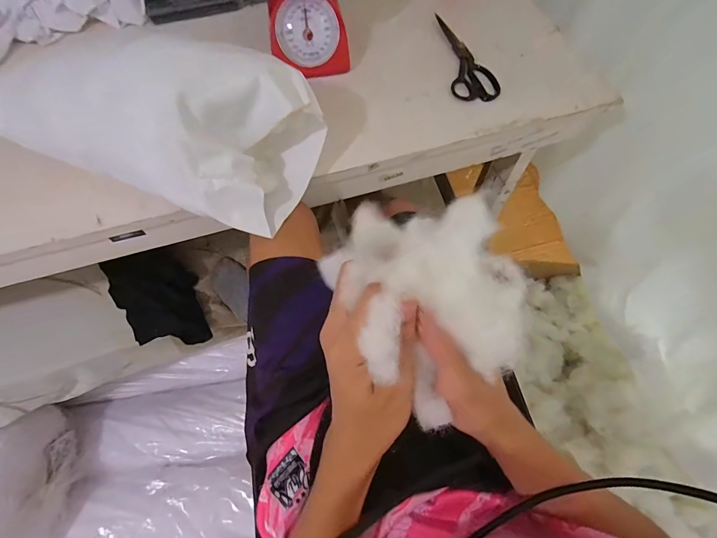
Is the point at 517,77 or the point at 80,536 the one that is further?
the point at 80,536

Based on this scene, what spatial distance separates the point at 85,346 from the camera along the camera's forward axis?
31.08 inches

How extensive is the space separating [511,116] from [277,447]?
0.618 metres

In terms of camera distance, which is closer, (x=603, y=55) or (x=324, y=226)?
(x=603, y=55)

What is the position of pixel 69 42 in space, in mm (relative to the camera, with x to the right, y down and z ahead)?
(-551, -433, 694)

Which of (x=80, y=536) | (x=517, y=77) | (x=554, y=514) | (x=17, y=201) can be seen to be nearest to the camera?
(x=554, y=514)

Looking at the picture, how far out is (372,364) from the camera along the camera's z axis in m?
0.198

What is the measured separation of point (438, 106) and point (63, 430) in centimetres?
121.4

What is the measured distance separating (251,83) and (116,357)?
73.0 cm

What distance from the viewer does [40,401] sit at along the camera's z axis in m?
0.826

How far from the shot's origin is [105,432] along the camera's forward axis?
1.061 m

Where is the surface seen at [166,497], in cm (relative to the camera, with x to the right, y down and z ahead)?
(-51.9, 61.9, 98.4)

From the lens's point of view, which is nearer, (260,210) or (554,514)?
(554,514)

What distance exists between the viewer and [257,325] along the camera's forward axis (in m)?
0.483

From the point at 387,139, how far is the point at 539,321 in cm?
62.5

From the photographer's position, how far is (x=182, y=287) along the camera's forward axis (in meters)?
0.802

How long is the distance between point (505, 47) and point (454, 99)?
181mm

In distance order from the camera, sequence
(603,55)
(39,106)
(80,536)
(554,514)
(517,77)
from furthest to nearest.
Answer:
(80,536)
(603,55)
(517,77)
(39,106)
(554,514)

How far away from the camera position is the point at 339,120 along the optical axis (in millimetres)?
612

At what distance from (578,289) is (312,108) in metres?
0.786

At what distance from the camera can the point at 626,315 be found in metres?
0.810

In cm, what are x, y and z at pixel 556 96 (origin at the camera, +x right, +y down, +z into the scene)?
(35.1, -30.5, 64.3)

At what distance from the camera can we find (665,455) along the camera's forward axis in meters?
0.717
